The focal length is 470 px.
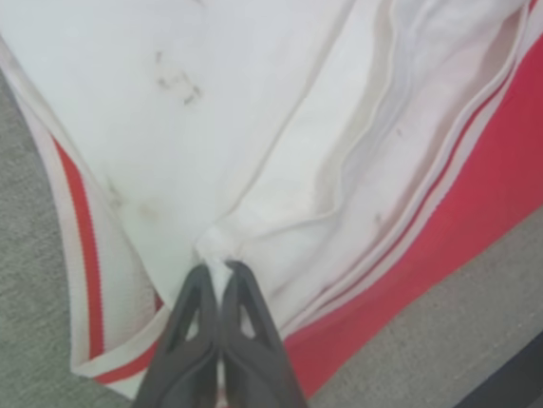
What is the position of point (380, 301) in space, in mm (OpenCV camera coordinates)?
(32, 28, 137)

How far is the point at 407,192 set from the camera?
132mm

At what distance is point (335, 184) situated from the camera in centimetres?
11.6

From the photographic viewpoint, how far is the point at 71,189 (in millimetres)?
115

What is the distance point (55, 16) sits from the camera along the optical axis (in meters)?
0.113

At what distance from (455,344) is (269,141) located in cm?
9.6

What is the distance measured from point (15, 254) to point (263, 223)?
6.2cm

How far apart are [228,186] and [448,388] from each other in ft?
0.341

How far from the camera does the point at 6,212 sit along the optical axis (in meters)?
0.112

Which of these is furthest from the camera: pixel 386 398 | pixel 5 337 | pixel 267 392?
pixel 386 398

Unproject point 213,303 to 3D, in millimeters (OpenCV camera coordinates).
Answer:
(-11, 19, 88)

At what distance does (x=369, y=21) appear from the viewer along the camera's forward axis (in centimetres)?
12.4

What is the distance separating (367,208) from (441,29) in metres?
0.054

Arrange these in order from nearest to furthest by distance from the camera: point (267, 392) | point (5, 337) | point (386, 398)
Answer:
point (267, 392), point (5, 337), point (386, 398)

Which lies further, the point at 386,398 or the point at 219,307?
the point at 386,398

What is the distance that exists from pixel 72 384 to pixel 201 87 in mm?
83

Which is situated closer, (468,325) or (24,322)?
(24,322)

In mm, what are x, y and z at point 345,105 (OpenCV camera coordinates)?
(18, -25, 121)

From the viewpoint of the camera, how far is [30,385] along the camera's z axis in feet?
0.359

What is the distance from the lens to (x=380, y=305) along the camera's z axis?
0.454 ft

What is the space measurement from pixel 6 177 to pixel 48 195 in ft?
0.036

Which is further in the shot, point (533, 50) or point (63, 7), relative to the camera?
point (533, 50)

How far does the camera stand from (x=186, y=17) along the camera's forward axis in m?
0.123
